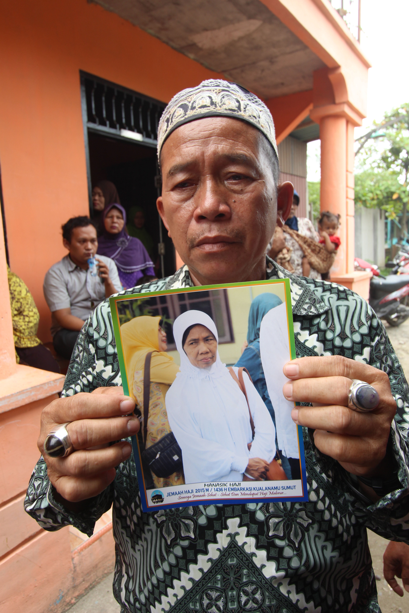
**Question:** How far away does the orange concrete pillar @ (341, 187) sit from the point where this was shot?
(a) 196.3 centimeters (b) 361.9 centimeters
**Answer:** (b) 361.9 centimeters

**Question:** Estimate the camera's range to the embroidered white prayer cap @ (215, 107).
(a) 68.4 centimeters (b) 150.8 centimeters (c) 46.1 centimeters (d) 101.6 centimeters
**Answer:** (a) 68.4 centimeters

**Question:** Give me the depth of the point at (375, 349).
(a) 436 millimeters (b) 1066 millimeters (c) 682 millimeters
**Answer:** (c) 682 millimeters

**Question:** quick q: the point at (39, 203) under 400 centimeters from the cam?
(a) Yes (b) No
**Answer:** (a) Yes

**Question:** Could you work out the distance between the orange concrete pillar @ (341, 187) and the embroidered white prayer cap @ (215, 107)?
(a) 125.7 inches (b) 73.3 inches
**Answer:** (a) 125.7 inches

